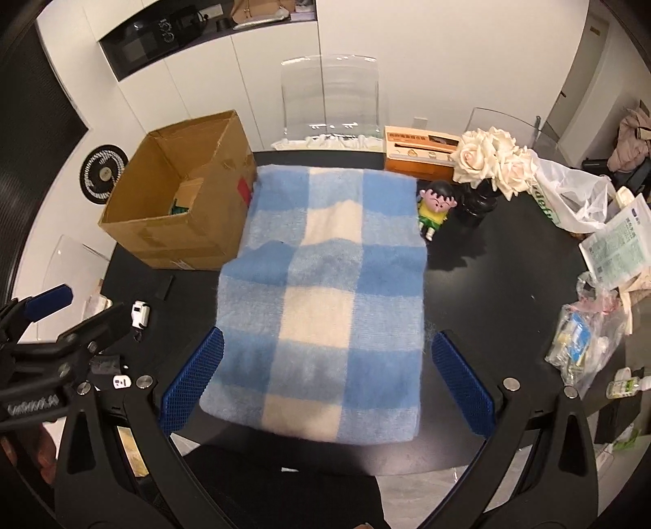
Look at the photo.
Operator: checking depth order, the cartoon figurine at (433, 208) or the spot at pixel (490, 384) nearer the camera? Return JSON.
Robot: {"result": "spot at pixel (490, 384)"}
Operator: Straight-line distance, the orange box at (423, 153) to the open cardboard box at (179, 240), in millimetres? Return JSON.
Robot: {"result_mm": 590}
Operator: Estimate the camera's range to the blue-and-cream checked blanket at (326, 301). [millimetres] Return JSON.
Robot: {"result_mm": 467}
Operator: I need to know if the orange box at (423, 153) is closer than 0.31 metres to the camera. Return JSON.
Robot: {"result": false}
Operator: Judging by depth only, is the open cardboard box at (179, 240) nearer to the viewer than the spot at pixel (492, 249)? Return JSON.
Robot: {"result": true}
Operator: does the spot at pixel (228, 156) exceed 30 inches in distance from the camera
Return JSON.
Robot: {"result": false}
